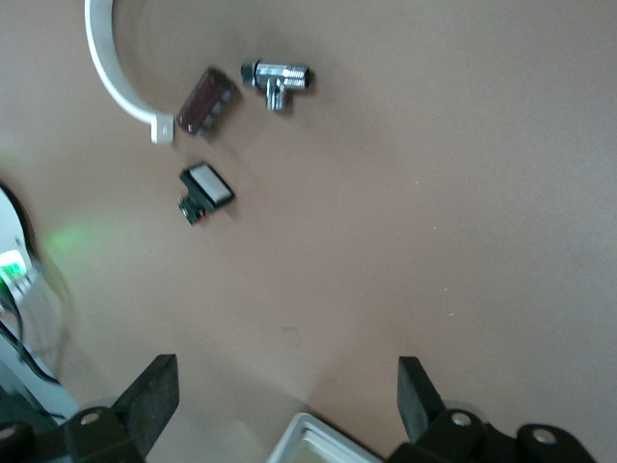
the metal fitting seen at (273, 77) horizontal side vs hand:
left
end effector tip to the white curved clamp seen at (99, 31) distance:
39.0 cm
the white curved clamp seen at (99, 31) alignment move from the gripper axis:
left 20.1 cm; up 24.7 cm
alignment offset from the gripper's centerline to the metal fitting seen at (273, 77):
left 2.2 cm; up 18.1 cm
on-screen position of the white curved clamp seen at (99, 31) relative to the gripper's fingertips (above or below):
above
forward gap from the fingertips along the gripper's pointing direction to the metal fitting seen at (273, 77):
16.4 cm
